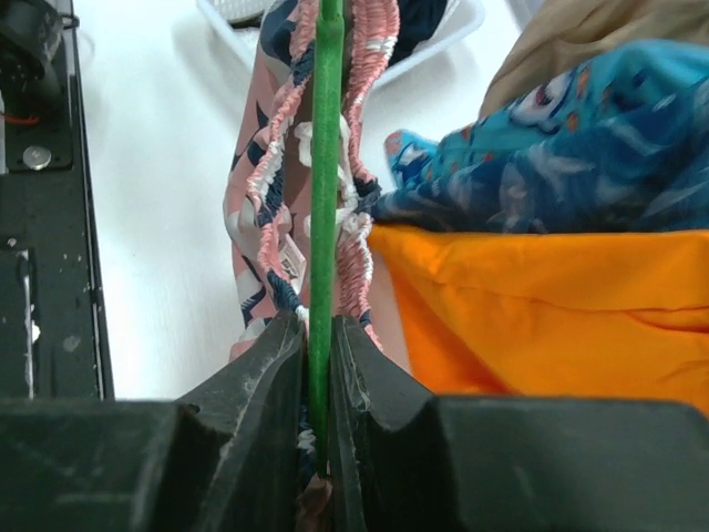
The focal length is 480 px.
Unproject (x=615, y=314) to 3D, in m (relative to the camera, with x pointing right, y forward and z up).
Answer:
(0.169, 0.320, -0.031)

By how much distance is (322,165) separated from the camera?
4.39 inches

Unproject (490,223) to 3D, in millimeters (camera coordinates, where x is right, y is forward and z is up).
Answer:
(118, 426, 37)

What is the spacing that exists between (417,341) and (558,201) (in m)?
0.287

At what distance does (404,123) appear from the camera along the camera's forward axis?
0.699 meters

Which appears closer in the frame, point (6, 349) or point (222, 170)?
point (6, 349)

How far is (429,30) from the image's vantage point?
0.652 m

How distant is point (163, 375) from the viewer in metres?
0.506

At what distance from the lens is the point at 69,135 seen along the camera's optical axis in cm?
54.8

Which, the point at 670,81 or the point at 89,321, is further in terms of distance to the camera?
the point at 89,321

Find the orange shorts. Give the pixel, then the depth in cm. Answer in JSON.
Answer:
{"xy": [579, 311], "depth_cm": 34.0}

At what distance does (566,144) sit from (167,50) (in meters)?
0.547

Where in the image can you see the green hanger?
(324, 166)

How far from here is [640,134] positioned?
285mm

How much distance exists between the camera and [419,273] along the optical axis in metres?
0.468

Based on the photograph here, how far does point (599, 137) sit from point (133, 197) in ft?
1.604

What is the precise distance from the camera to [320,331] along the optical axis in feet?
0.376

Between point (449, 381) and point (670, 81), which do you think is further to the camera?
point (449, 381)

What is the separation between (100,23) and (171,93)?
14.3 centimetres
